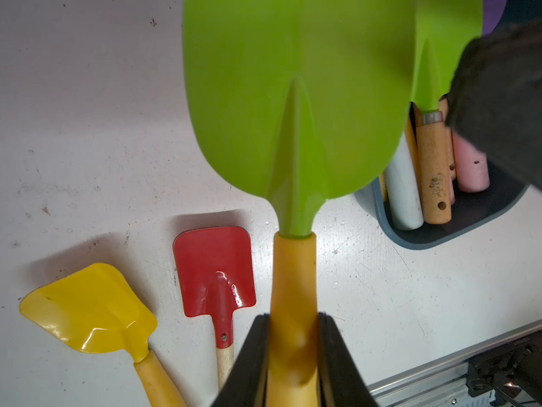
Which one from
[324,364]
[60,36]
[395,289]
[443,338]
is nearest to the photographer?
[324,364]

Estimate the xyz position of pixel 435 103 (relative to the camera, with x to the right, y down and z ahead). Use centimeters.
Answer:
(13.7, -7.8, 17.6)

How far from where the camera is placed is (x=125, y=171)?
0.193m

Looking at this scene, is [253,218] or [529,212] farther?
[529,212]

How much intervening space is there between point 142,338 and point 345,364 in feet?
0.731

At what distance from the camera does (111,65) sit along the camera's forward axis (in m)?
0.174

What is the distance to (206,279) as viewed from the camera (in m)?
0.215

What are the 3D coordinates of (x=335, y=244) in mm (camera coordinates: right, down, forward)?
(72, 41, 243)

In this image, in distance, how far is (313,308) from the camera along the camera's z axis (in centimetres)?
8.1

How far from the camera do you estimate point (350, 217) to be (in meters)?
0.238

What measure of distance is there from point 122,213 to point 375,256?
25.5 centimetres

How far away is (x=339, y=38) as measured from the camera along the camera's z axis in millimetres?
68

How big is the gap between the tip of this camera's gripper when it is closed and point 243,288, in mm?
141

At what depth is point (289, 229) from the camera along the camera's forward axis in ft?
0.272

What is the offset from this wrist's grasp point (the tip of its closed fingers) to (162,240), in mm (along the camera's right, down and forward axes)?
(-104, -19, 117)

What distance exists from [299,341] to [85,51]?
0.221m

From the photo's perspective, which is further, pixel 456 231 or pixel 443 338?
pixel 443 338

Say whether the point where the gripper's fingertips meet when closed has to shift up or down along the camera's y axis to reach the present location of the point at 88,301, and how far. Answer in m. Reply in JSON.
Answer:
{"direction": "down", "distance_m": 0.024}

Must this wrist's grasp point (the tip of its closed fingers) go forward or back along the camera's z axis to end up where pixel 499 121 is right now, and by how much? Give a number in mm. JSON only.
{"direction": "back", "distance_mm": 46}

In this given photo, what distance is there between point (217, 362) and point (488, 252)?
14.36 inches

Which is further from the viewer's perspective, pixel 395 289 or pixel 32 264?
pixel 395 289

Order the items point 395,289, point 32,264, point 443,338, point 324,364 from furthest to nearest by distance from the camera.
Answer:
point 443,338
point 395,289
point 32,264
point 324,364

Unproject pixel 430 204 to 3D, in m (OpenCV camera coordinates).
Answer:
(0.140, 0.000, 0.187)

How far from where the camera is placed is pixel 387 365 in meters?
0.305

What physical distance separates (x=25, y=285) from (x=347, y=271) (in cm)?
29.1

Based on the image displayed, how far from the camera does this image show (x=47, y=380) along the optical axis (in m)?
0.230

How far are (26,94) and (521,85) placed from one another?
0.262 metres
